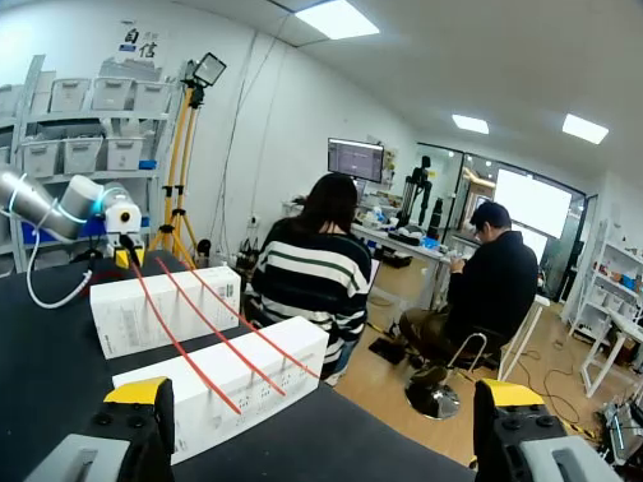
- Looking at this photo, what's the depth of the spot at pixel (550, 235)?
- 139 centimetres.
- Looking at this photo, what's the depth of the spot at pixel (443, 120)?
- 417 centimetres.
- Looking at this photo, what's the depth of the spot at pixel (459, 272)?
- 129 centimetres.
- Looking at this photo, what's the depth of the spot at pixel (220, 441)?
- 24 centimetres.
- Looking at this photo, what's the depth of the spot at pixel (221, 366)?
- 25 centimetres.
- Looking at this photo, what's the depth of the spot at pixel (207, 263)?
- 215 centimetres.
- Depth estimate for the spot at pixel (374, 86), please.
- 358 centimetres.
